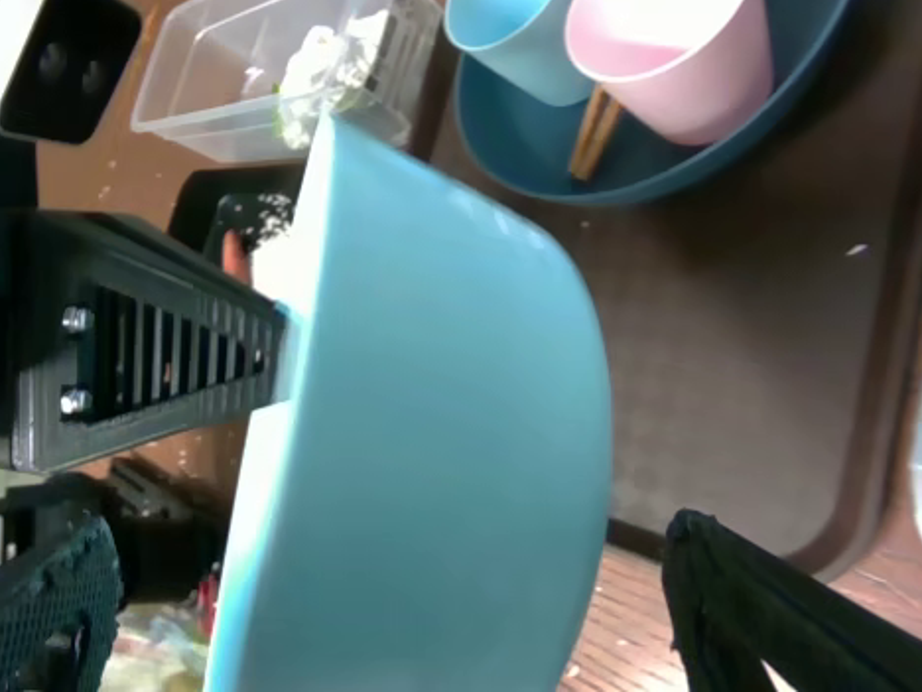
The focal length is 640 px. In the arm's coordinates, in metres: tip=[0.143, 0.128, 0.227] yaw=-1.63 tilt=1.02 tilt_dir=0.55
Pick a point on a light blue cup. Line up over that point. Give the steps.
Light blue cup: pixel (418, 525)
Spot straight below the gripper: (781, 567)
Error right in the image ≈ 0.015 m, after correcting for the viewing angle (in raw pixels, the point is left of the landing spot)
Error up in the image ≈ 0.005 m
Image right, in the arm's axes = (cos(yaw), sin(yaw)) = (cos(-1.63), sin(-1.63)) = (-0.059, -0.998)
Image up, in the arm's axes = (-sin(yaw), cos(yaw)) = (0.998, -0.059)
Move = error right × image right + error up × image up = 0.015 × (-0.059, -0.998) + 0.005 × (0.998, -0.059) = (0.004, -0.015) m
Goal = tip + move = (0.143, 0.128) + (0.004, -0.015) = (0.147, 0.113) m
Distance to move = √(0.004² + (-0.015)²) = 0.016 m
Already lined up (within 0.02 m)? 0.016 < 0.02, so yes
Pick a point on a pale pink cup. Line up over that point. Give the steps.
Pale pink cup: pixel (668, 42)
Spot straight below the gripper: (781, 567)
Error right in the image ≈ 0.008 m, after correcting for the viewing angle (in raw pixels, the point is left of the landing spot)
Error up in the image ≈ 0.229 m
Image right, in the arm's axes = (cos(yaw), sin(yaw)) = (cos(-1.63), sin(-1.63)) = (-0.059, -0.998)
Image up, in the arm's axes = (-sin(yaw), cos(yaw)) = (0.998, -0.059)
Move = error right × image right + error up × image up = 0.008 × (-0.059, -0.998) + 0.229 × (0.998, -0.059) = (0.228, -0.021) m
Goal = tip + move = (0.143, 0.128) + (0.228, -0.021) = (0.371, 0.107) m
Distance to move = √(0.228² + (-0.021)²) = 0.229 m
Already lined up (within 0.02 m)? 0.229 ≥ 0.02, so no
